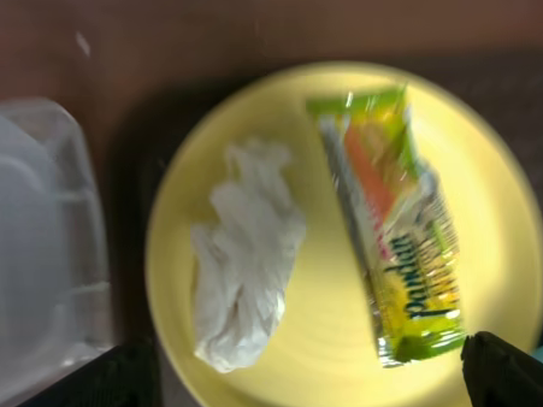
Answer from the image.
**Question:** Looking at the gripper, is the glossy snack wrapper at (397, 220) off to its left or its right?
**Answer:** The side of the gripper that the glossy snack wrapper at (397, 220) is on is the right.

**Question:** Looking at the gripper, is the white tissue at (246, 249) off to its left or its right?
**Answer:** The side of the gripper that the white tissue at (246, 249) is on is the left.

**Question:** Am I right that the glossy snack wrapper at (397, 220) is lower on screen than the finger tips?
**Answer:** No.

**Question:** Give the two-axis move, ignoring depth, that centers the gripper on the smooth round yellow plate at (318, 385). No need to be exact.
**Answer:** You point straight at the smooth round yellow plate at (318, 385) after moving 0 inches right and 3 inches down.

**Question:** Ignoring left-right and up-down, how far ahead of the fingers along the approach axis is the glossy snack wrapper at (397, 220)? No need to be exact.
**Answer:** In the gripper's forward direction, the gap from the tips to the glossy snack wrapper at (397, 220) measures 4 inches.

